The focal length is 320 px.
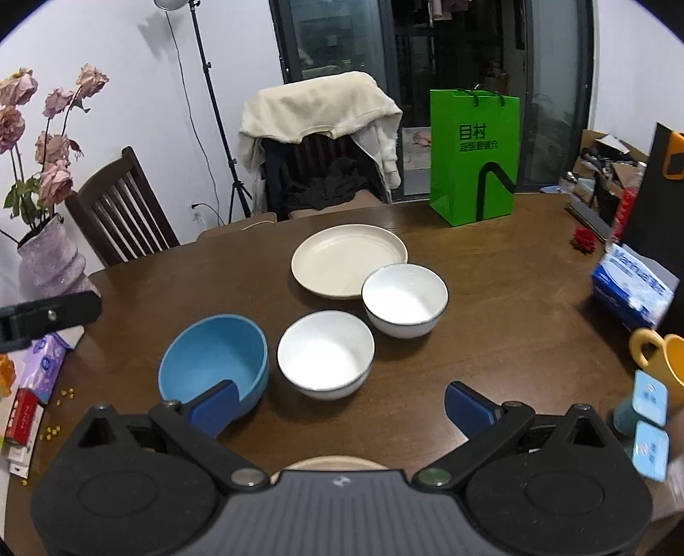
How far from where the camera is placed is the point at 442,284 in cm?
42.3

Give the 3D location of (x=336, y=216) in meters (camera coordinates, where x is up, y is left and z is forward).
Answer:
(0.209, 0.014, 0.701)

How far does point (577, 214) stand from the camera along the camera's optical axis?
613 millimetres

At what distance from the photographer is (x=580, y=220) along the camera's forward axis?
1.998 feet

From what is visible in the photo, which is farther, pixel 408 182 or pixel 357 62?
pixel 408 182

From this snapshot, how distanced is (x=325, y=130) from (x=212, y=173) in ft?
2.539

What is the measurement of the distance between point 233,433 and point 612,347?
58.3cm

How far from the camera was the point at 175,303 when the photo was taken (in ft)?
1.849

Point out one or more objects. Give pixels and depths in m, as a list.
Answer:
- cream plate (342,258): 0.575 m

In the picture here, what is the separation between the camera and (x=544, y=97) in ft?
5.360

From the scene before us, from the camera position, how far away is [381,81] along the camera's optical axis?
1618mm

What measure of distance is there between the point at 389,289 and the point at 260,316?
0.693 ft

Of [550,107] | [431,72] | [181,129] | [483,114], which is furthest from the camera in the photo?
[431,72]

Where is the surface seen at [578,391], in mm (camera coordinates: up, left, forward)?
(-114, -325, 340)

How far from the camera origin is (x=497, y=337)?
1.393 ft

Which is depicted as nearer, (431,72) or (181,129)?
(181,129)

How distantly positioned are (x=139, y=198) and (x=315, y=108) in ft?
2.573

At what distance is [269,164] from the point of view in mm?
1235
